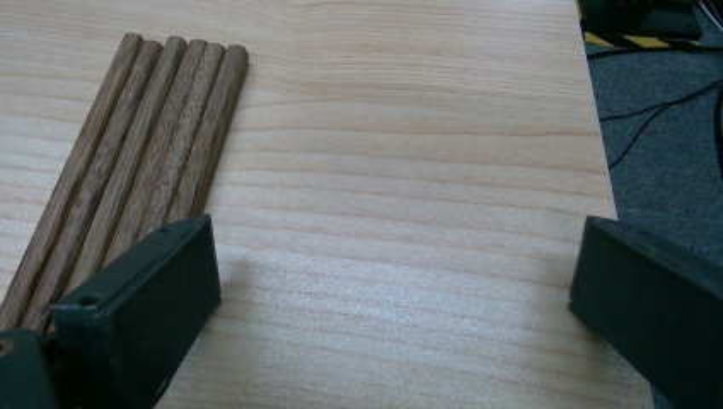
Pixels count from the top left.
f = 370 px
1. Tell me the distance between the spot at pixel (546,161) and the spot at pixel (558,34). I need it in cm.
6.0 cm.
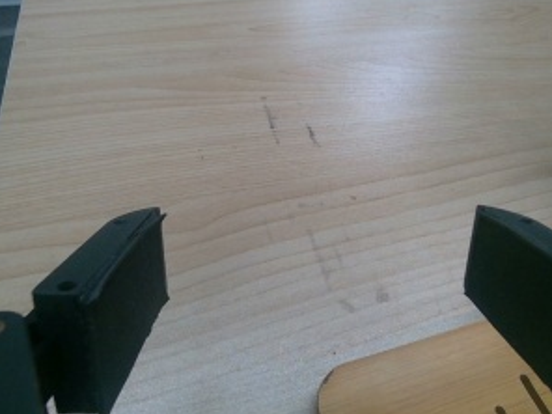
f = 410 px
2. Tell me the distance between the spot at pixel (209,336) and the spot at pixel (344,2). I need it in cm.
29.2 cm.
